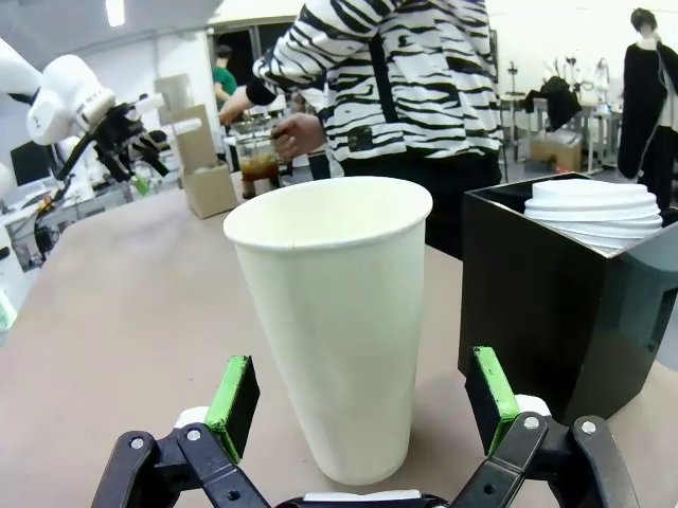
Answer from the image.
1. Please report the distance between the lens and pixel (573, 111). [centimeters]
355.4 cm.
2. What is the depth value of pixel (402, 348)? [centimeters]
16.0 cm.
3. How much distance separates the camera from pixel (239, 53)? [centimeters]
570.1 cm.
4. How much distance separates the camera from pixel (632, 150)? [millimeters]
2189 mm.
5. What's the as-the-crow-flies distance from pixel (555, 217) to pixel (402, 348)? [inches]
4.4 in.
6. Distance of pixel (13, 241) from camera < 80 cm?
No.
